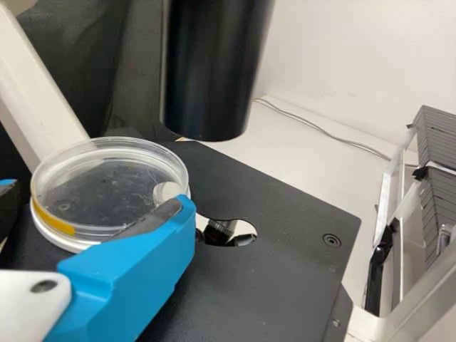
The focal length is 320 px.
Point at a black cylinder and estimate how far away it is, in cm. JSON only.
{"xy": [214, 37], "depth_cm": 12.2}
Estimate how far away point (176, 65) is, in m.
0.131
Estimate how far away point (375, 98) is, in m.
0.749
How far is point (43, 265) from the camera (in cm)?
16.7
